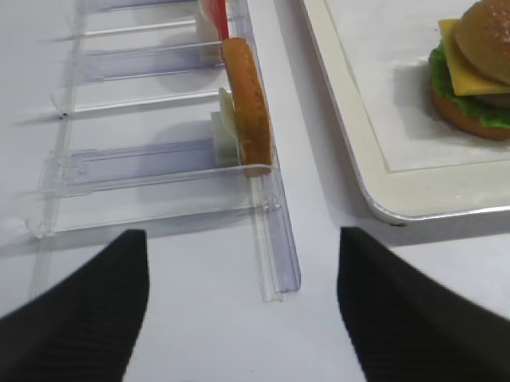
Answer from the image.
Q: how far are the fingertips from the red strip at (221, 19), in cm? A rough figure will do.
26
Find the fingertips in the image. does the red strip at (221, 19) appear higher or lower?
higher
